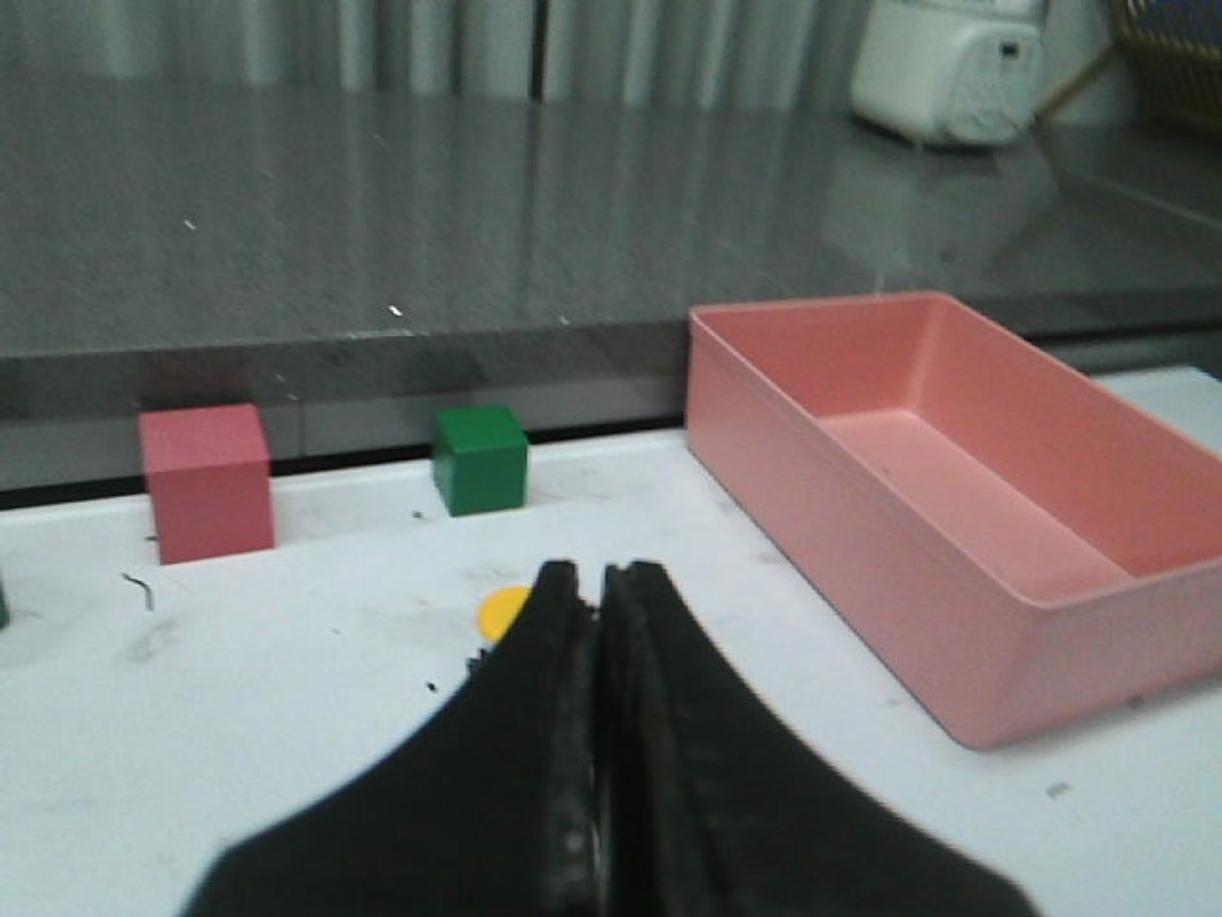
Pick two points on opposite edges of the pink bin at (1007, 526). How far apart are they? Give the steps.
Physical span ≈ 32.7 cm
Edge pixels: (814, 301), (1167, 687)
Span in pixels = √((1167 - 814)² + (687 - 301)²) = 523 px
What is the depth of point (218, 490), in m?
0.494
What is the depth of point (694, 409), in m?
0.658
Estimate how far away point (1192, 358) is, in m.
0.946
